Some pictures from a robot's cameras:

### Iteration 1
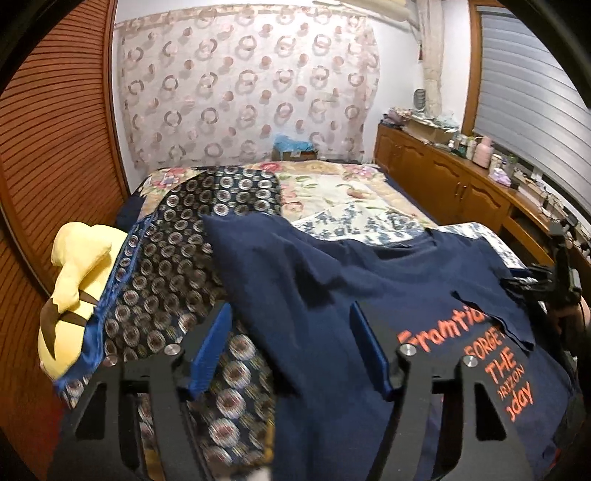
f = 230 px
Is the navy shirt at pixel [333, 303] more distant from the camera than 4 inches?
Yes.
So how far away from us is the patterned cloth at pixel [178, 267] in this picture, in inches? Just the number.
7
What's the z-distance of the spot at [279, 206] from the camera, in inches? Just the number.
10

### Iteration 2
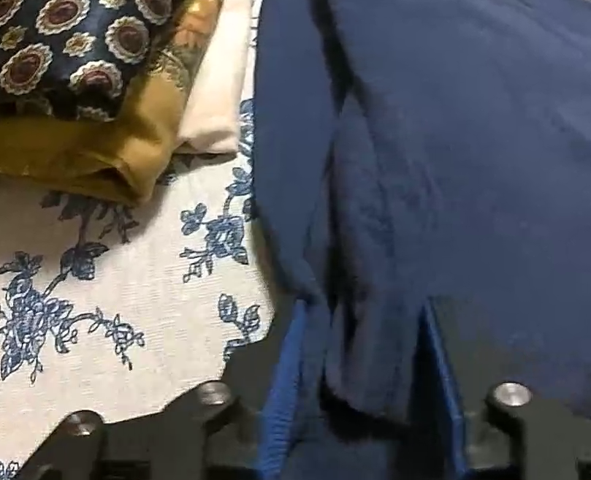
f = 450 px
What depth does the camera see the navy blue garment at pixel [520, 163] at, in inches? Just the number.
6

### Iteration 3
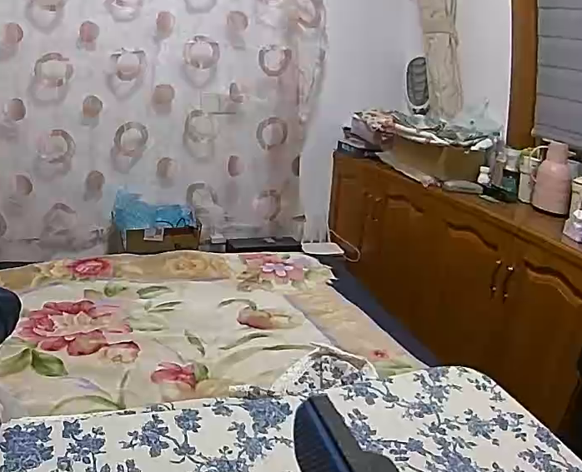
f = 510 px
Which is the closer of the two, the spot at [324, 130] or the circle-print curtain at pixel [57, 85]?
circle-print curtain at pixel [57, 85]
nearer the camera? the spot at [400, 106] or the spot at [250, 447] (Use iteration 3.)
spot at [250, 447]
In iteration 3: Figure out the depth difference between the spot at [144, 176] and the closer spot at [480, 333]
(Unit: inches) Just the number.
17
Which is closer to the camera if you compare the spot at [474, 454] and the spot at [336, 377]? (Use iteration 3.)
spot at [474, 454]
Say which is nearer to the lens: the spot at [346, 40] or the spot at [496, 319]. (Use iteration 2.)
spot at [496, 319]
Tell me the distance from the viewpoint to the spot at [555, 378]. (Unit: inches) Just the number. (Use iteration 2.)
4
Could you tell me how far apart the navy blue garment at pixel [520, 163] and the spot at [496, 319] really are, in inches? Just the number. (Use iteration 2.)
3
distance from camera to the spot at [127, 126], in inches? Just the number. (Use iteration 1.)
52
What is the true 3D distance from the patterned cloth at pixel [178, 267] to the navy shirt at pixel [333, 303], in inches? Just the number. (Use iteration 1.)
6
